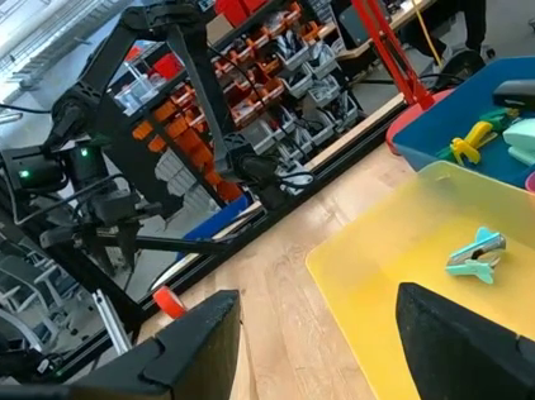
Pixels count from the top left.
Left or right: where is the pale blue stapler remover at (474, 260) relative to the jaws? right
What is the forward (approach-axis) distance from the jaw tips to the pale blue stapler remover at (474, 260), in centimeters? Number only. 23.6
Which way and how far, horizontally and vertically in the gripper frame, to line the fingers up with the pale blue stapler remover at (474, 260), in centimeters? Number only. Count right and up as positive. 16.5, -9.8
